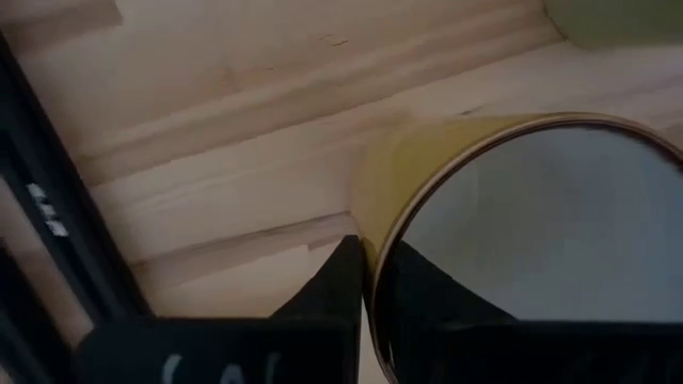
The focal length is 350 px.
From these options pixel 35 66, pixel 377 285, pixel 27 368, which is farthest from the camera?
pixel 27 368

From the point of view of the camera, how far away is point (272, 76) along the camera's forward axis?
0.182 meters

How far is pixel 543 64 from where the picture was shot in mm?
194

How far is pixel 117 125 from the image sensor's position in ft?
0.593

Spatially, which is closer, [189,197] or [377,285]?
[377,285]

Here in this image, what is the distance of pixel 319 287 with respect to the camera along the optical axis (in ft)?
0.233

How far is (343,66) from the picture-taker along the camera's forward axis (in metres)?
0.184

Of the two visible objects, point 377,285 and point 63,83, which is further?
point 63,83

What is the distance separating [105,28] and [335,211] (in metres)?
0.150

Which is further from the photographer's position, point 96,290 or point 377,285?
point 96,290

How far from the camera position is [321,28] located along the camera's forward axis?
178 mm

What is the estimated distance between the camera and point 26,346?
0.188 meters

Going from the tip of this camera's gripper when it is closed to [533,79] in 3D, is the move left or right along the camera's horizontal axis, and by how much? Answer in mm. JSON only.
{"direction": "right", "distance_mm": 98}

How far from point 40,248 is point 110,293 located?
0.045 metres

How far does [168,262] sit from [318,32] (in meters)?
0.156

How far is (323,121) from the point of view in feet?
0.626

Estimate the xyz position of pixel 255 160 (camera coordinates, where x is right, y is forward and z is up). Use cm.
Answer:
(-4.9, 19.3, 2.0)

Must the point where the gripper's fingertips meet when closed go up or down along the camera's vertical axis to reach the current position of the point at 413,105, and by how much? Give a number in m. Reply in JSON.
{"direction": "up", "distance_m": 0.070}

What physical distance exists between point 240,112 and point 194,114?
2.4 cm

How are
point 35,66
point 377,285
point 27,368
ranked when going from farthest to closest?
point 27,368 > point 35,66 > point 377,285

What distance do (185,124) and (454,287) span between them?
6.53 inches

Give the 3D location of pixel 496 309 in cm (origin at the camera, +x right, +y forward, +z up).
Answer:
(2.8, 6.4, -2.1)

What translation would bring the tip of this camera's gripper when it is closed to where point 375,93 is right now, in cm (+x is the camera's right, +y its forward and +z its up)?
(0.7, 8.0, 7.5)

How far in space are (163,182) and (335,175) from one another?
9.6 centimetres

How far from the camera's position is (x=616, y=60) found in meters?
0.197

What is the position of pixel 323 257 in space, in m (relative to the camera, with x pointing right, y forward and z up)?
(-0.012, 0.212, -0.038)

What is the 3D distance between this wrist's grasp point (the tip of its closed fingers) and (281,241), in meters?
0.109
